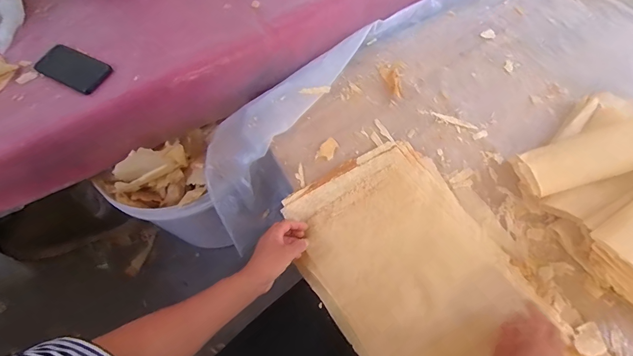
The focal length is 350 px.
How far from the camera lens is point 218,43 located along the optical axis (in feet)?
2.434

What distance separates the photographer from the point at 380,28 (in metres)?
0.836

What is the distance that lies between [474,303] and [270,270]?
0.328 metres

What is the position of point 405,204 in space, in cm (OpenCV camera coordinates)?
(16.5, 4.9, 64.9)

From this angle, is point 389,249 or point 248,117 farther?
point 248,117

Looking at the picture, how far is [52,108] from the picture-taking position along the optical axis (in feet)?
2.297

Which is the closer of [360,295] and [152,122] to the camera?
[360,295]

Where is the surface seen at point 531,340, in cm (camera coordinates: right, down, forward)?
(28.5, 21.4, 46.5)

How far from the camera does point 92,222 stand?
1.135 m

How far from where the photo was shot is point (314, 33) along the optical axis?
788 millimetres

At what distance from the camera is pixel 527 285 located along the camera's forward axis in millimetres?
569

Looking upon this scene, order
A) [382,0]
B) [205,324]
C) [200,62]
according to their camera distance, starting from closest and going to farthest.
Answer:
[205,324], [200,62], [382,0]

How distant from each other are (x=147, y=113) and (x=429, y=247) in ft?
2.035

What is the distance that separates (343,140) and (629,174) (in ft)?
1.652

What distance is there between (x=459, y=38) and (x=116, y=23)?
2.585 feet

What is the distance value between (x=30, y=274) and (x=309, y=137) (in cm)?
105.8

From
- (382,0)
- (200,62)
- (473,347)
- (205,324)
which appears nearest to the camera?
(205,324)

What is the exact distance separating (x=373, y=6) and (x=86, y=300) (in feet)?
4.103

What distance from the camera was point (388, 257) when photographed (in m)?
0.613

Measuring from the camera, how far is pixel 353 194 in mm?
676

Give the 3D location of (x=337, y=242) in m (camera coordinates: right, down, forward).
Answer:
(0.038, 0.117, 0.636)

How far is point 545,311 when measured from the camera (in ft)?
1.754

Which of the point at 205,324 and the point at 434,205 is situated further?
the point at 434,205
